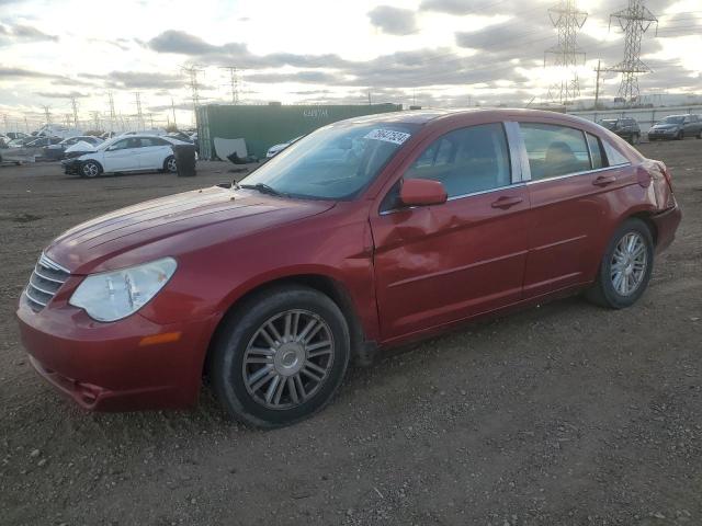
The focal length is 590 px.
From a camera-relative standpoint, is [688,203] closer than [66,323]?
No

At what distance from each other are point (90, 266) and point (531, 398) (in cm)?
250

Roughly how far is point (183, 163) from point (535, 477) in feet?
62.3

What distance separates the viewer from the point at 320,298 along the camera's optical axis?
10.3ft

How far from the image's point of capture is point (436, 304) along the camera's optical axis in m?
3.61

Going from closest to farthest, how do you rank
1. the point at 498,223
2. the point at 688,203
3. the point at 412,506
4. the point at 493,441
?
the point at 412,506, the point at 493,441, the point at 498,223, the point at 688,203

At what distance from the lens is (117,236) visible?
3.11 meters

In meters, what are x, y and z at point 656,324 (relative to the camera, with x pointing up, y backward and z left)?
(-0.47, -4.46, -2.31)

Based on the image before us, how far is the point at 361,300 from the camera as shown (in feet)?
10.8

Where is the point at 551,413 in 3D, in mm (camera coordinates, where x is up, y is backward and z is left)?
(-834, -3258, -1106)

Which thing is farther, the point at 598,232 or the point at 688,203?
the point at 688,203

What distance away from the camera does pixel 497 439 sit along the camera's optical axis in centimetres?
303

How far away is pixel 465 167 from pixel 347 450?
194cm

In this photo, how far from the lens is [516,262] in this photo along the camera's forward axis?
394 centimetres

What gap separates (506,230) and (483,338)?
889 mm

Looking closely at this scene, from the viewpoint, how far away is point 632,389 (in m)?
3.50

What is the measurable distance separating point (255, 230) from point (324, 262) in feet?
1.30

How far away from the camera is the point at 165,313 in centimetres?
273

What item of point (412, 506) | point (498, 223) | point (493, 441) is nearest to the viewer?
point (412, 506)

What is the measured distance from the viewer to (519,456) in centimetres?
288

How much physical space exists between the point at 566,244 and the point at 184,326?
109 inches

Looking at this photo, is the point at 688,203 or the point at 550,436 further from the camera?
the point at 688,203

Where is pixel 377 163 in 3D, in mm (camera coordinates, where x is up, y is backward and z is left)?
(599, -3557, -162)
